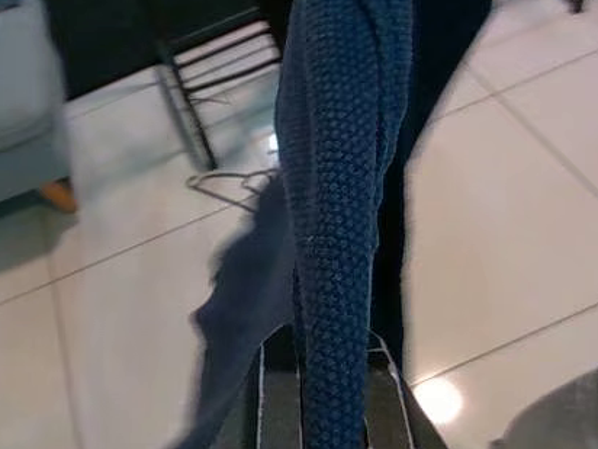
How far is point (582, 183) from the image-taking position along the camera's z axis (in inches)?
47.61

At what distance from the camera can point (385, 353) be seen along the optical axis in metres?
0.08

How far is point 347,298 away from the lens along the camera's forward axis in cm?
7.2

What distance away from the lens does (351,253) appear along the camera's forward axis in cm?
7.3

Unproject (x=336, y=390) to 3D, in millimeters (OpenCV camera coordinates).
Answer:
(4, 20, 70)

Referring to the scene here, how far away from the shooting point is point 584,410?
50.1 centimetres

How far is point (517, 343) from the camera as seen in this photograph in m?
1.01

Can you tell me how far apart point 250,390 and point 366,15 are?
0.05m

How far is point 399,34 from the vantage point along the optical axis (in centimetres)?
8.2

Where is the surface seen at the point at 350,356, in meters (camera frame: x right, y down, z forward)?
(0.006, 0.016, 0.071)

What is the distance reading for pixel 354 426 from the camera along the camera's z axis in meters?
0.07

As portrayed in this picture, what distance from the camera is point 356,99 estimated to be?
0.08 meters

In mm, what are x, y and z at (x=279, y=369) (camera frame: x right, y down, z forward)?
(-3, 20, 80)
